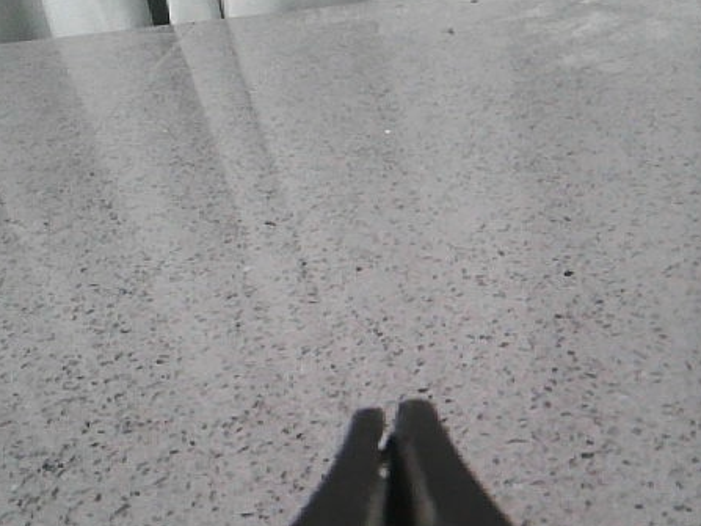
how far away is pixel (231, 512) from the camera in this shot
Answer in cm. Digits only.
19.7

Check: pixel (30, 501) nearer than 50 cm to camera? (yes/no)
yes

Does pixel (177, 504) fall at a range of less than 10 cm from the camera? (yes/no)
no

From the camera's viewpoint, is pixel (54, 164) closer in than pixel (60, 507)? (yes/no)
no

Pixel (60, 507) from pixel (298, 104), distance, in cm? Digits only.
28.6

